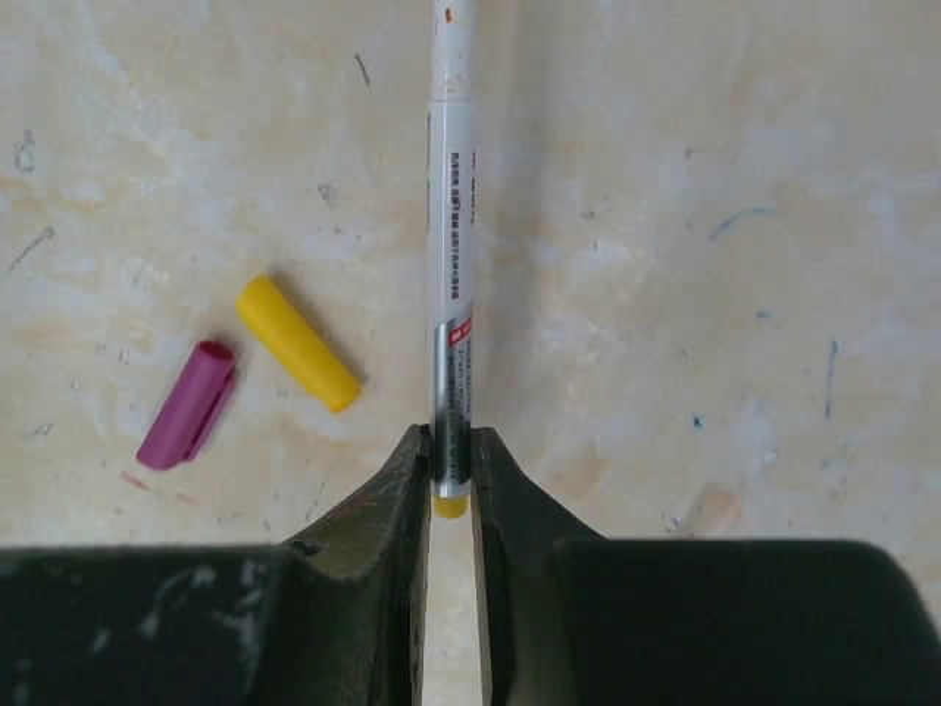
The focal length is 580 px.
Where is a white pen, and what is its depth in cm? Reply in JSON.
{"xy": [452, 140], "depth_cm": 11.6}
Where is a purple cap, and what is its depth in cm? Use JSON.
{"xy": [187, 418], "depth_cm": 16.2}
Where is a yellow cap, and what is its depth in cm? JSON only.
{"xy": [272, 319], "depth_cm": 15.2}
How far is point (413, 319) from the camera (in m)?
0.160
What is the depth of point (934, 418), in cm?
16.8
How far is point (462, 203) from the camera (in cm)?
12.1
